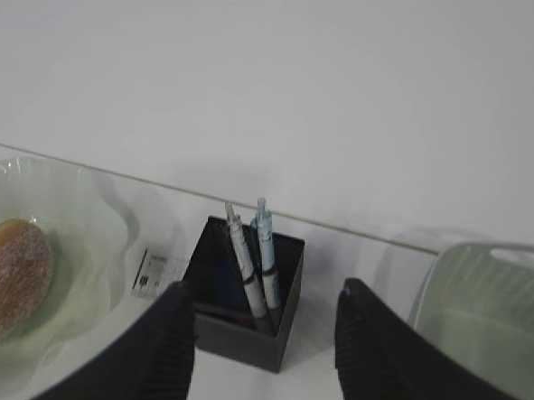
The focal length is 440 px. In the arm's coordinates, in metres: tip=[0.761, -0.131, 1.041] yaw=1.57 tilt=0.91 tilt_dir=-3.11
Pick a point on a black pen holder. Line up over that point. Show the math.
Black pen holder: at (247, 333)
Spot straight below the gripper: (272, 384)
Gap right in the picture: about -0.014 m
Gap up in the picture: about 0.022 m
Picture right, in the arm's axes = (cos(yaw), sin(yaw)) = (cos(1.57), sin(1.57)) = (0.001, 1.000)
Picture up, in the arm's axes = (-sin(yaw), cos(yaw)) = (-1.000, 0.001)
Move = gap right * picture right + gap up * picture up = -0.014 * (0.001, 1.000) + 0.022 * (-1.000, 0.001) = (-0.022, -0.014) m
New position = tip + move = (0.761, -0.131) + (-0.022, -0.014) = (0.739, -0.145) m
Length of the move = sqrt((-0.022)^2 + (-0.014)^2) = 0.026 m
Lined up before moving (within 0.02 m)? 0.026 >= 0.02, so no
